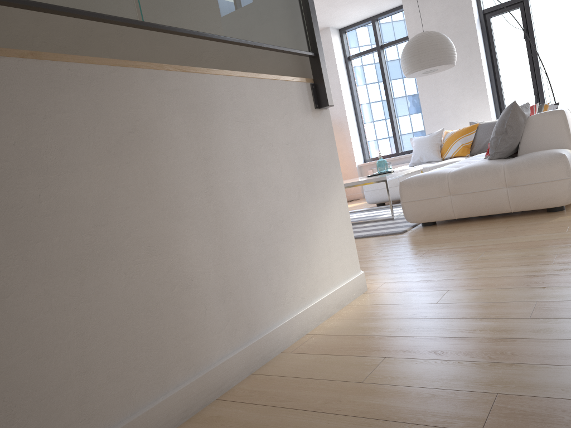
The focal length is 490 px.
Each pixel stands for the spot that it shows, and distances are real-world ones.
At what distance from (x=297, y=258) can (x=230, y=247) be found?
1.32 ft

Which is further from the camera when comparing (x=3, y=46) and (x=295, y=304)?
(x=3, y=46)

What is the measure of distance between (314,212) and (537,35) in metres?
6.66

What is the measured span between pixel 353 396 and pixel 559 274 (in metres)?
1.23

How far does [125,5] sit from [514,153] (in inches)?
155

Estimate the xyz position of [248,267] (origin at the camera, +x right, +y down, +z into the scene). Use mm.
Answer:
(-130, 192, 1762)

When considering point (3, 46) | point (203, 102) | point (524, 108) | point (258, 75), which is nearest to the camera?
point (203, 102)

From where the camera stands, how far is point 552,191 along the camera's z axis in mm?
3454

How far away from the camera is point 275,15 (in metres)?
2.05

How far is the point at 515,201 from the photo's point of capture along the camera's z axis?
142 inches

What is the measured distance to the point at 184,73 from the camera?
5.31 feet

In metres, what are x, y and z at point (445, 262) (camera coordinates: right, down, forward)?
(0.87, 0.27, 2.70)

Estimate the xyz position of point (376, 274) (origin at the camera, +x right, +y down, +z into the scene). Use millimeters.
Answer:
(508, 337, 2755)

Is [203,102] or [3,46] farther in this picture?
[3,46]

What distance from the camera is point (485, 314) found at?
1.80m

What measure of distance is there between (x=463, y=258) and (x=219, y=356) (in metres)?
1.65

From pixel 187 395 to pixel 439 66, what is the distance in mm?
4779

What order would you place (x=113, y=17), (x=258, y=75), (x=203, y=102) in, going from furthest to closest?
(x=258, y=75) → (x=203, y=102) → (x=113, y=17)

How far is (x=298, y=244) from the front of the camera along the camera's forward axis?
2032 millimetres

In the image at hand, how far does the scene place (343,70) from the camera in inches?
341

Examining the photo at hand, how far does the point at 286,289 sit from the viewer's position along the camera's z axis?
193cm

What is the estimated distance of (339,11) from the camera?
25.3 feet

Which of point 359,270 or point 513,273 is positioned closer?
point 513,273
